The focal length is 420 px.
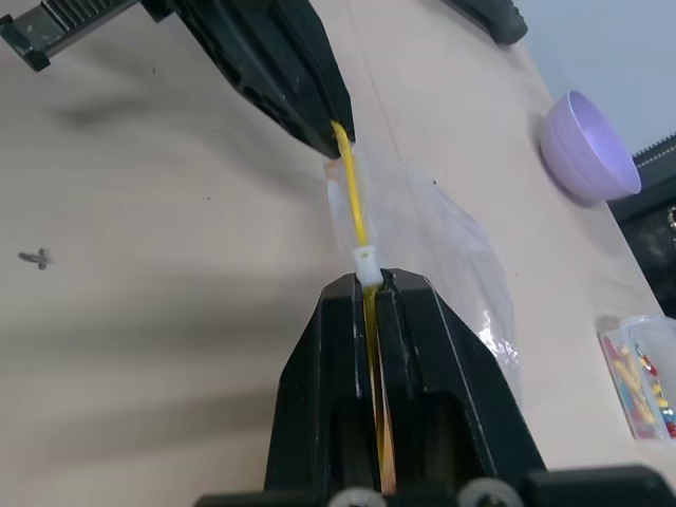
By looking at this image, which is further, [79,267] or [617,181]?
[617,181]

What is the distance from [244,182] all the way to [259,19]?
8.7 centimetres

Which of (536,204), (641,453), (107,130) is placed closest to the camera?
(107,130)

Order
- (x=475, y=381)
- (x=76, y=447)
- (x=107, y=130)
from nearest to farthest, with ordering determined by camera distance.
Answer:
(x=475, y=381)
(x=76, y=447)
(x=107, y=130)

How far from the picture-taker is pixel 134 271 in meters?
0.152

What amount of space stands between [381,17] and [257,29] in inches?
11.47

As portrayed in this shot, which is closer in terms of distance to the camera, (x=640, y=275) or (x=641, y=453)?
(x=641, y=453)

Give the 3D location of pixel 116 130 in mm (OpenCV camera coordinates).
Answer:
(-90, -50, 172)

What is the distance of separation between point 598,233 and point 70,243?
19.85 inches

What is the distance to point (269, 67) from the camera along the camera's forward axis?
0.414 feet

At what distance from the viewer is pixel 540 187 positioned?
420mm

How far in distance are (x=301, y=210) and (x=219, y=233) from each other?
1.89 inches

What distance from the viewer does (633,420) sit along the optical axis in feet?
1.073

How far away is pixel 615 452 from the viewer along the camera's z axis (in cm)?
29.8

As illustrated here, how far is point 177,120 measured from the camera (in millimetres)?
191

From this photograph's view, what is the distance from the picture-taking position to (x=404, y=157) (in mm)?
291

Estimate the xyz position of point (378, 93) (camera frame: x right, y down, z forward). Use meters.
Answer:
(0.033, -0.117, 0.309)

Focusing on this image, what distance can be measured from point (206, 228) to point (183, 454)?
0.285 ft

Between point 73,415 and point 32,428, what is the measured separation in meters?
0.010

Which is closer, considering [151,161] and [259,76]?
[259,76]

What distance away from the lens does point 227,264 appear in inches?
6.91

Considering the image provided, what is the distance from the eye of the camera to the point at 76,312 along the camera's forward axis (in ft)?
0.448

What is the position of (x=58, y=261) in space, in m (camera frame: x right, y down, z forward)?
(-0.093, 0.003, 0.139)
